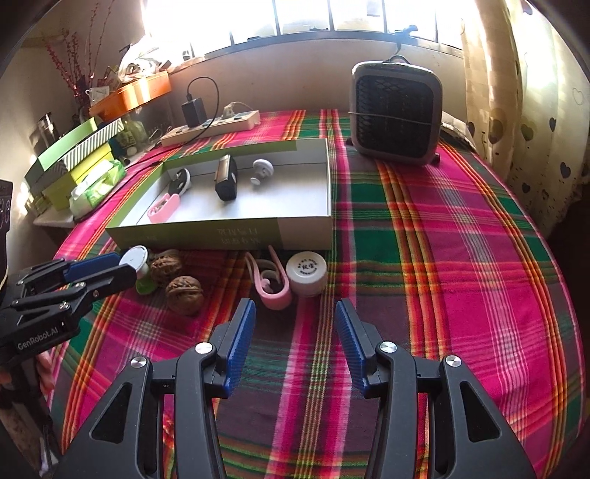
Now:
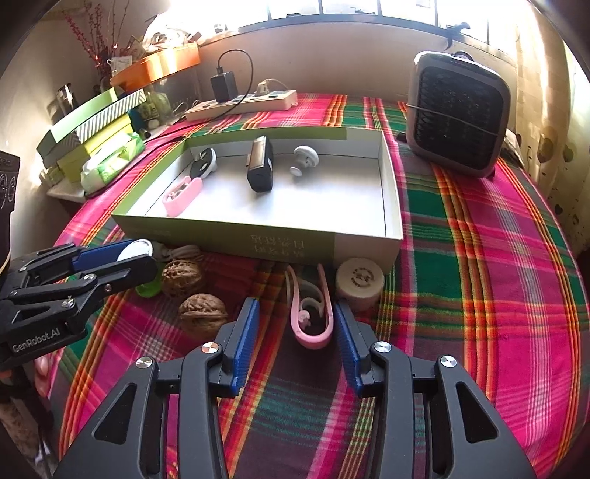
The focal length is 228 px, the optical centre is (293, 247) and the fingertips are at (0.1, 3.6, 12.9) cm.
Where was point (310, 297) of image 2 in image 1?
[268, 269]
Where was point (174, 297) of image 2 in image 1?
[161, 284]
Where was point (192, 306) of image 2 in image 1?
[175, 285]
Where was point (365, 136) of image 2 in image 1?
[313, 145]
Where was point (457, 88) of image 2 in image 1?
[391, 90]
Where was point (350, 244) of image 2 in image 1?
[292, 226]
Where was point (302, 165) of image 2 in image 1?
[260, 176]
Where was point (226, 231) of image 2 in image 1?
[199, 229]
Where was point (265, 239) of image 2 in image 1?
[228, 231]
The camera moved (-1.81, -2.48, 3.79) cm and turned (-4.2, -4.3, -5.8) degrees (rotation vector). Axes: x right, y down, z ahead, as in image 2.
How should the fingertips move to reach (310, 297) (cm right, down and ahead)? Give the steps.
Same point in image 1: (268, 269)
Lens distortion: small
Corrected for the turn = (268, 269) rotated by (4.2, 4.3, 5.8) degrees = (284, 250)
Disparity in y = 250 - 297 = -47 px
Pixels from centre = 250 - 247 = 3 px
Depth = (focal length * move down - pixels from centre * move ahead) / disparity = (228 * (-2.48) - 3 * 3.79) / (-47) = (-565.44 - 11.37) / (-47) = -576.81 / (-47) = 12.3 cm
Right of the camera = (x - centre x) * depth / focal length = (310 - 293) * 12.3 / 228 = 0.9 cm
Down from the camera = (y - centre y) * depth / focal length = (297 - 247) * 12.3 / 228 = 2.7 cm
From the fingertips = (right, down, depth) - fingertips = (0.9, 2.7, 12.3) - (0.1, 3.6, 12.9) = (0.8, -0.9, -0.6) cm
Is that point where the fingertips would close? maybe
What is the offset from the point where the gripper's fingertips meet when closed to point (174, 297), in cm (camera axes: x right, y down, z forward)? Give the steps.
Same point in image 1: (161, 284)
Lens distortion: significant, but it mostly cancels in the depth
Corrected for the turn = (161, 284) rotated by (4.2, 4.3, 5.8) degrees = (182, 254)
Disparity in y = 254 - 297 = -43 px
Pixels from centre = 254 - 247 = 7 px
Depth = (focal length * move down - pixels from centre * move ahead) / disparity = (228 * (-2.48) - 7 * 3.79) / (-43) = (-565.44 - 26.53) / (-43) = -591.97 / (-43) = 13.8 cm
Right of the camera: about -8.2 cm
Down from the camera: about 3.5 cm
From the fingertips = (right, down, depth) - fingertips = (-8.2, 3.5, 13.8) - (0.1, 3.6, 12.9) = (-8.3, -0.1, 0.9) cm
Is that point where the fingertips would close? no
